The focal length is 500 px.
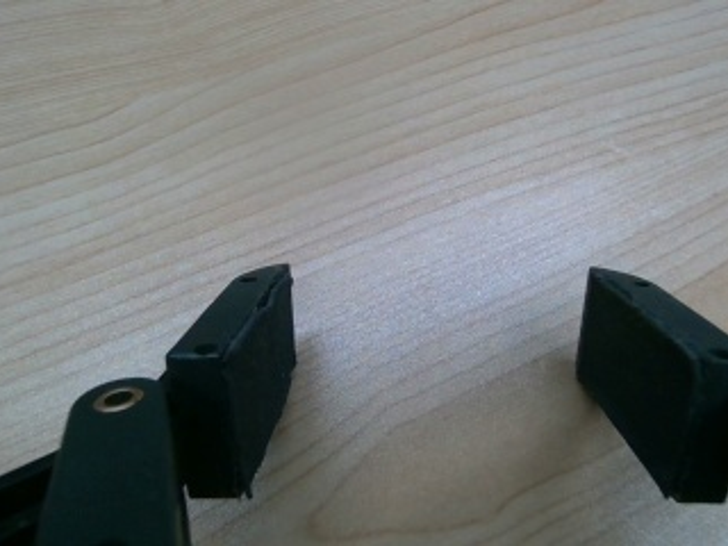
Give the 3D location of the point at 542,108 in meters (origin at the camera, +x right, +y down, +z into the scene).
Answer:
(0.053, -0.049, 0.144)

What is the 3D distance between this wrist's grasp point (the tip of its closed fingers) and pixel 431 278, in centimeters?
0.7

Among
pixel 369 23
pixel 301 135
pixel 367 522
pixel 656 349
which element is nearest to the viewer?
pixel 656 349

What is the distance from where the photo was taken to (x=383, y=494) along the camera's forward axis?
9.3 centimetres

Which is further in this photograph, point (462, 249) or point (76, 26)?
point (76, 26)

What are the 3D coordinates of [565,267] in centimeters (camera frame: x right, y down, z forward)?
(4.9, -0.1, 11.7)

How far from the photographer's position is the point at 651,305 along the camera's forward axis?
72 millimetres

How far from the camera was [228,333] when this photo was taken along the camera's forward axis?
0.071 meters

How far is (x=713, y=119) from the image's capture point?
0.458 ft

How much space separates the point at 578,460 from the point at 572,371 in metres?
0.018

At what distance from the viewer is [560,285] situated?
11.4 centimetres

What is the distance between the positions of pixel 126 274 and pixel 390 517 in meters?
0.082

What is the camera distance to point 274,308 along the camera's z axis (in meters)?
0.084

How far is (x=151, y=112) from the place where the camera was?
5.88 inches

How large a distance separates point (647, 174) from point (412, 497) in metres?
0.104

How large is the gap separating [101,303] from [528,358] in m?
0.098

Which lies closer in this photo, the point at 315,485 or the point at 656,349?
the point at 656,349

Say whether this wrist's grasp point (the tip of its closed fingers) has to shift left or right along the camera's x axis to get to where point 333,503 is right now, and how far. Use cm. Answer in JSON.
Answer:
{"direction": "left", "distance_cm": 2.1}

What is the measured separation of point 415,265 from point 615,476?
0.061m

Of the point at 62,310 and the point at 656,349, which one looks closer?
the point at 656,349

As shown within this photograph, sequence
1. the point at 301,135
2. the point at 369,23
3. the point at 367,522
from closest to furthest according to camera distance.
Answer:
the point at 367,522 < the point at 301,135 < the point at 369,23

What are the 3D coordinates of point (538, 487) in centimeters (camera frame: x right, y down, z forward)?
(3.3, 4.1, 9.2)

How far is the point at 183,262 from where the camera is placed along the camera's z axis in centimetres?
12.2

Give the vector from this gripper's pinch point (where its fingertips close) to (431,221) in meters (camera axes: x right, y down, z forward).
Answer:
(0.002, -0.021, 0.012)

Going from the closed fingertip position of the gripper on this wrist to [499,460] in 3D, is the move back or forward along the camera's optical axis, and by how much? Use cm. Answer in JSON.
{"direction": "back", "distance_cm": 1.8}

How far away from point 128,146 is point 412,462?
0.115m

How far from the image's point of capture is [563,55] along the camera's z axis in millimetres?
157
